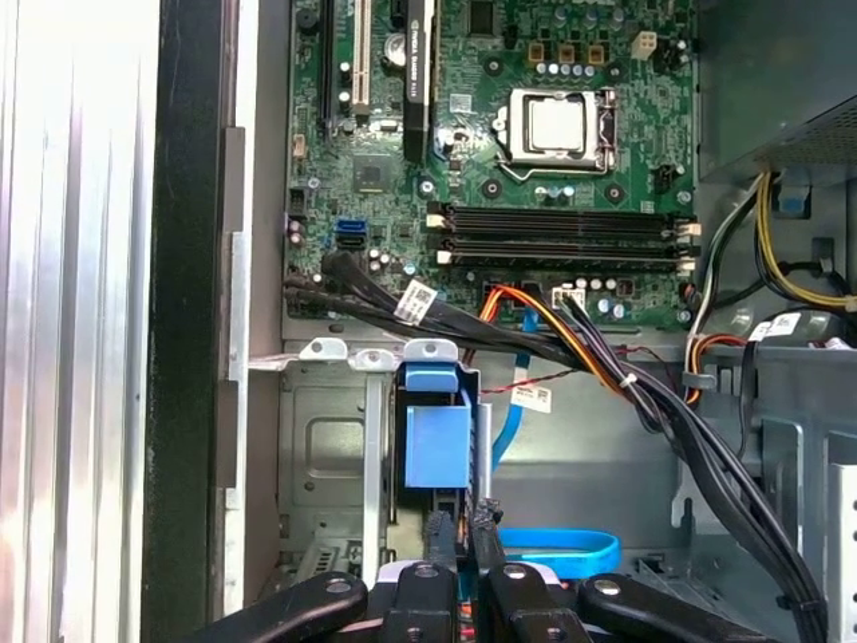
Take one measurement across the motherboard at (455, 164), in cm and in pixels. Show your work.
Real span: about 24.5 cm
Edges: (288, 164), (692, 164)
Span in the image = 692 - 288 = 404 px
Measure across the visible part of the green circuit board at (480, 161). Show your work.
Real span: about 24.4 cm
Edges: (290, 159), (693, 164)
Span in the image = sqrt((693 - 290)^2 + (164 - 159)^2) = 403 px
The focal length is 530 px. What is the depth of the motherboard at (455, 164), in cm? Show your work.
Depth = focal length * real span / span in the image = 530 * 24.5 / 404 = 32.1 cm
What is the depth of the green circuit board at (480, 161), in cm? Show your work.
Depth = focal length * real span / span in the image = 530 * 24.4 / 403 = 32.1 cm
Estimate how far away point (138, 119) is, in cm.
32.5
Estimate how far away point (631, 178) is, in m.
0.321
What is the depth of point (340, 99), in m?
0.303
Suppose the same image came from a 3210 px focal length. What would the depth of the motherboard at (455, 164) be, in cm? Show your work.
Depth = focal length * real span / span in the image = 3210 * 24.5 / 404 = 194.7 cm
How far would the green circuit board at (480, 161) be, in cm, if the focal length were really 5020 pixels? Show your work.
Depth = focal length * real span / span in the image = 5020 * 24.4 / 403 = 303.9 cm
